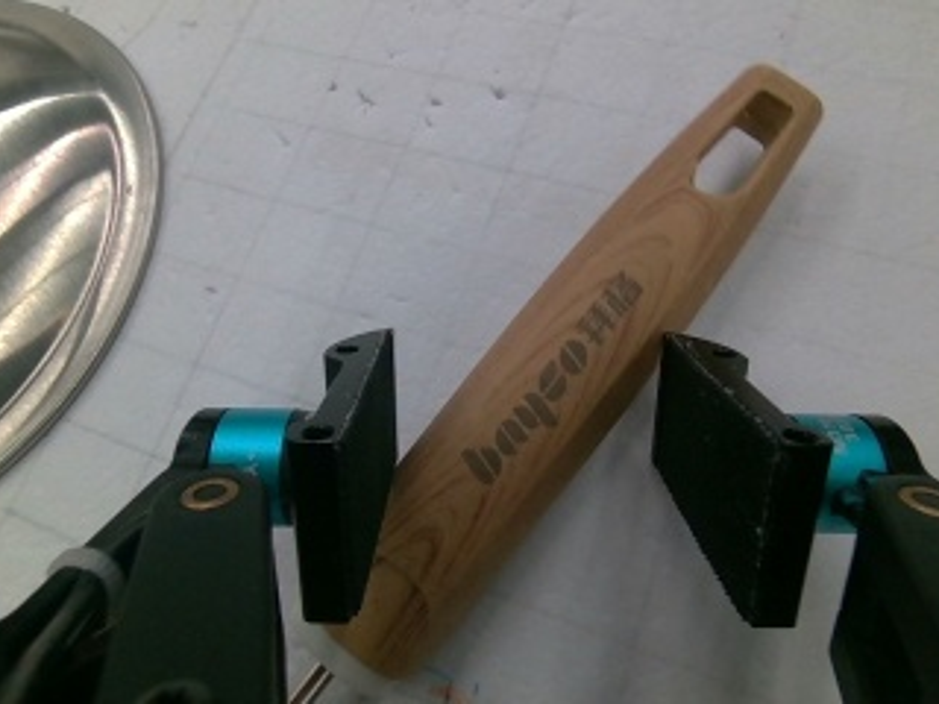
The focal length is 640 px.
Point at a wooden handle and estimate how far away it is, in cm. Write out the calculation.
Pixel: (532, 409)
Endpoints: (347, 647), (789, 81)
Size in pixels = √((789 - 347)² + (647 - 81)²) = 718 px
Actual size ≈ 12.3 cm
Distance from the camera = focal length × actual size / size in pixels = 640 × 12.3 / 718 = 11.0 cm
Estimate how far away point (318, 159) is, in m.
0.144
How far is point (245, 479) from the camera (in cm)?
6.8
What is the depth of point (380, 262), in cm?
13.4
